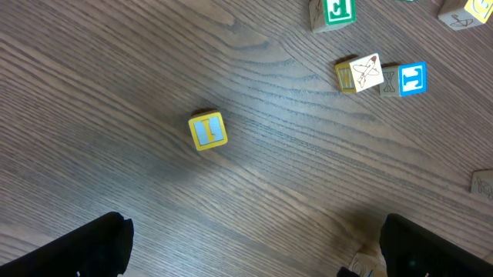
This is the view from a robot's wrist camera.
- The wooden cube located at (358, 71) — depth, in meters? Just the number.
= 0.237
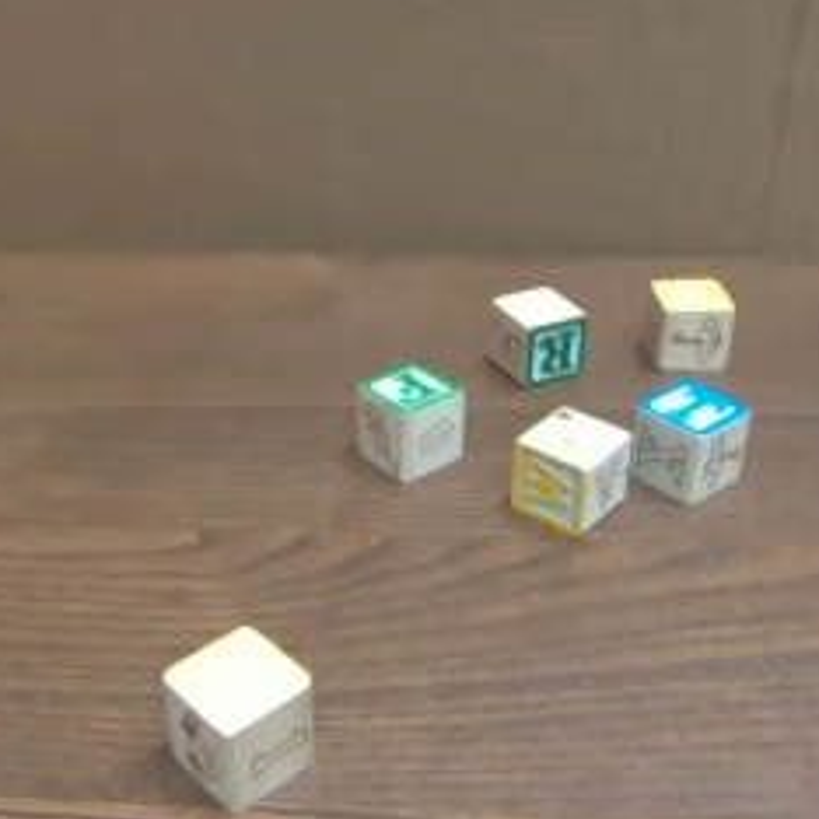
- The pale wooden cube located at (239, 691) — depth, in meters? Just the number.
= 0.297
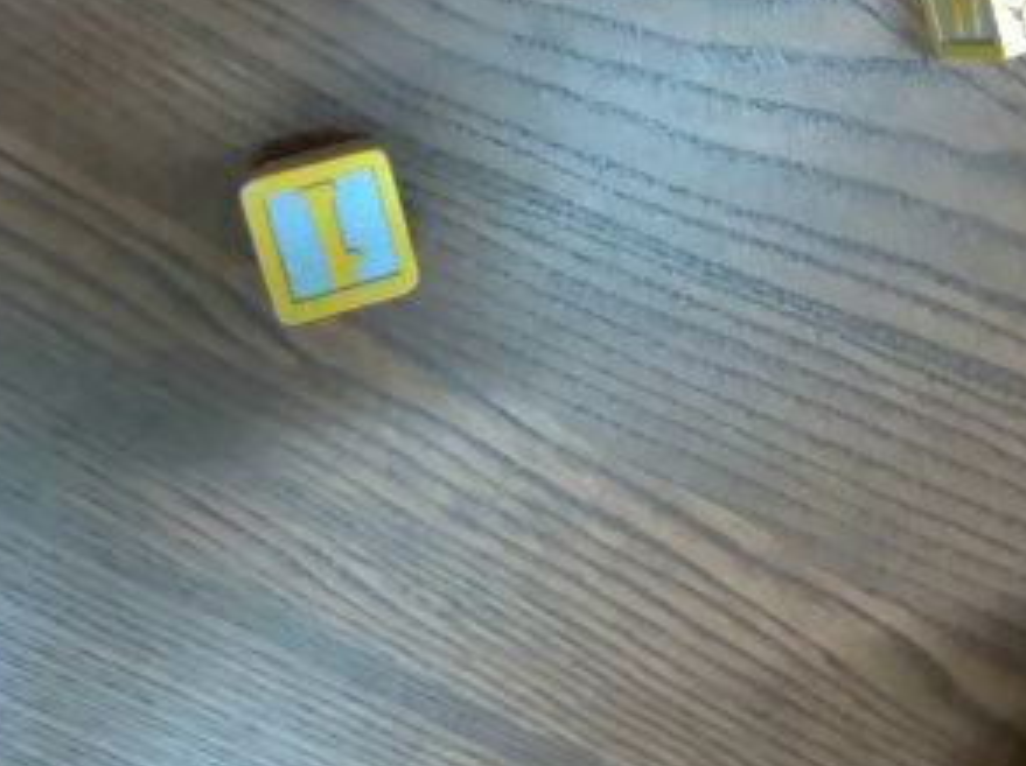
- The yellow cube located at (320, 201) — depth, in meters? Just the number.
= 0.224
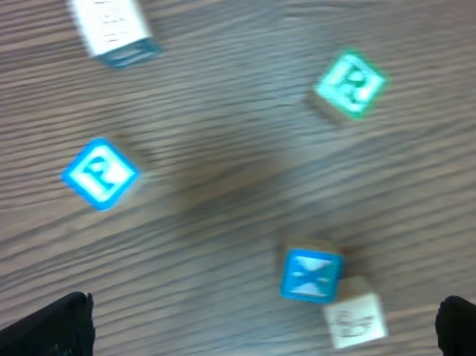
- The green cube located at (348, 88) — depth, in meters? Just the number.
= 0.183
